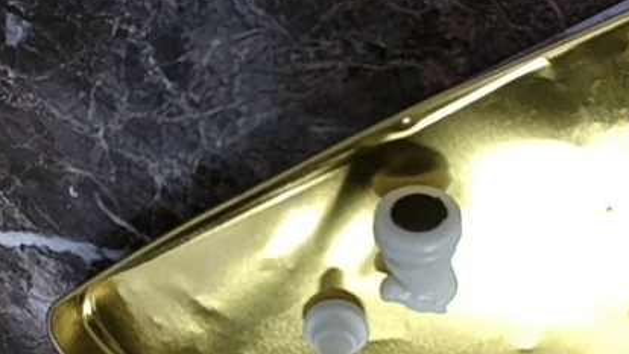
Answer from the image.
The gold tray lies at roughly 0.097m from the camera.
The small white pawn @ (415, 221) appears at a camera distance of 0.098m.
The Euclidean distance from the small white pawn @ (415, 221) to the gold tray @ (602, 161) measures 0.042m.
The small white pawn @ (415, 221) has a width of 0.014m.
